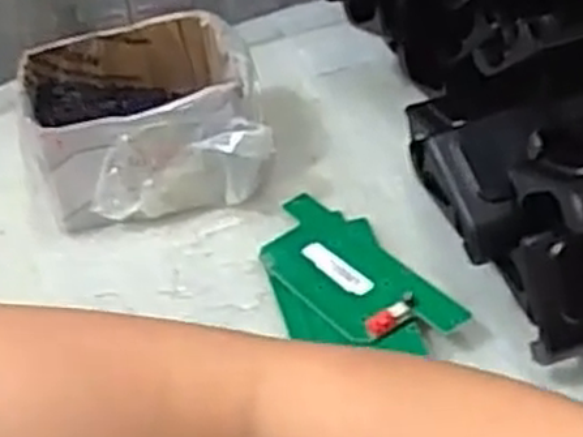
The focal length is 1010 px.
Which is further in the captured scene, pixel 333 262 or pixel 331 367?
pixel 333 262

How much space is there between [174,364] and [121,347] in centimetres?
1.6

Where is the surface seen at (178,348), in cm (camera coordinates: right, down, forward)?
(-3.3, 3.8, 29.2)

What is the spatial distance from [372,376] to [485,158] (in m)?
0.223

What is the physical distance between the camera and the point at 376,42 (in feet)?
2.322

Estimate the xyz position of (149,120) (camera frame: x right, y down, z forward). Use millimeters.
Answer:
(-78, -53, 545)

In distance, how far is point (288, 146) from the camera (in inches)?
24.79

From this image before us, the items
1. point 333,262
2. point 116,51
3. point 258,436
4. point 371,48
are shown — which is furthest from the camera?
point 371,48

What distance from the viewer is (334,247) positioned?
0.558 metres

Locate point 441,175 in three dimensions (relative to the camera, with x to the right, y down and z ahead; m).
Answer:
(0.075, -0.022, 0.513)

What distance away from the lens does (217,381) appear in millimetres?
288

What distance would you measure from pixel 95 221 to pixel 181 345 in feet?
0.980

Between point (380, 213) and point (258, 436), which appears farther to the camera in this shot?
point (380, 213)

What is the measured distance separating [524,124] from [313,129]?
18.0 cm

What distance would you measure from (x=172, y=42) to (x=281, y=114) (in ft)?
0.290

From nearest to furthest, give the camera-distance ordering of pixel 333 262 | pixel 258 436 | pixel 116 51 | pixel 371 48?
pixel 258 436 < pixel 333 262 < pixel 116 51 < pixel 371 48

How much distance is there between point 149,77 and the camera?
62.9cm

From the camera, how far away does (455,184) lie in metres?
0.507

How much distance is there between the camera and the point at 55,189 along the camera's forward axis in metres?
0.566

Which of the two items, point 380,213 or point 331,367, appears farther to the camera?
point 380,213

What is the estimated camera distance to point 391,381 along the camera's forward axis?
296mm

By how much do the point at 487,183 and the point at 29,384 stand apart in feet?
0.962

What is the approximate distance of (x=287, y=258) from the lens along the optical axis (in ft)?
1.836
